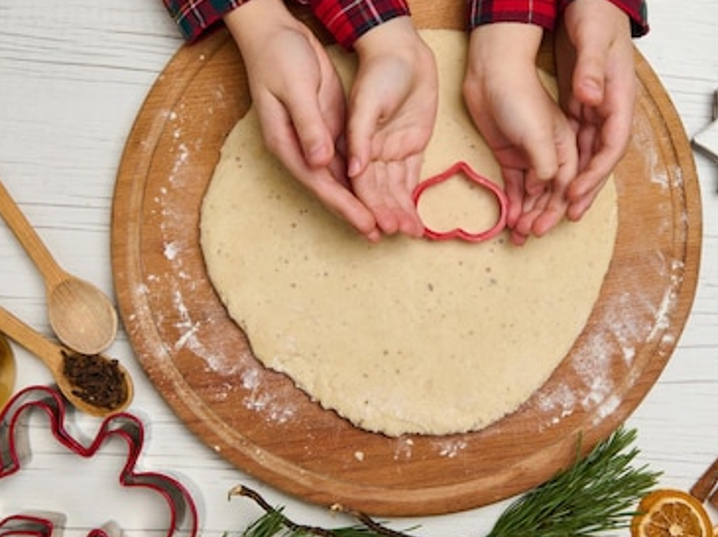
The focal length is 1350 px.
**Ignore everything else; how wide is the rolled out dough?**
approximately 253 mm

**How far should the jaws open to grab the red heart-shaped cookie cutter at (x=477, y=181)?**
approximately 58 mm

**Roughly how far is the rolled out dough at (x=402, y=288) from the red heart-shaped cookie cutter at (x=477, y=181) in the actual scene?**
approximately 81 mm

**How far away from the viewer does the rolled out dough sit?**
approximately 839 mm

